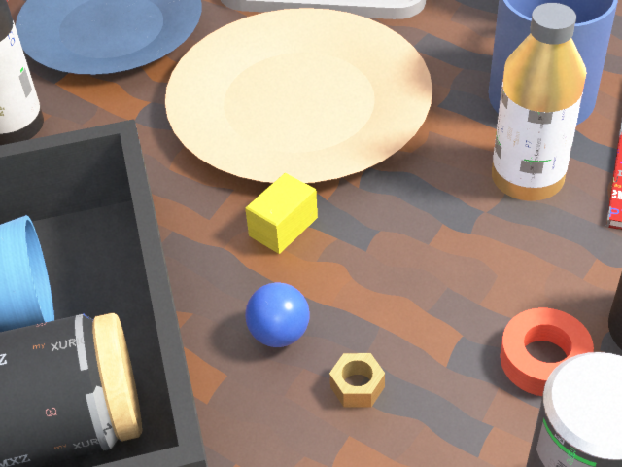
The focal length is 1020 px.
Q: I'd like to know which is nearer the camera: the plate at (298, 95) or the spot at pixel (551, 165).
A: The spot at pixel (551, 165)
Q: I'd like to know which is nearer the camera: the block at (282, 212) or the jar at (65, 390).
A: The jar
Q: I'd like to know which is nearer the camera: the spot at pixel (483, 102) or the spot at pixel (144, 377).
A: The spot at pixel (144, 377)
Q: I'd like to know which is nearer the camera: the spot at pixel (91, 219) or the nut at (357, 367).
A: The nut at (357, 367)
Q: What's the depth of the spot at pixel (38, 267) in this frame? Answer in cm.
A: Around 74.9 cm
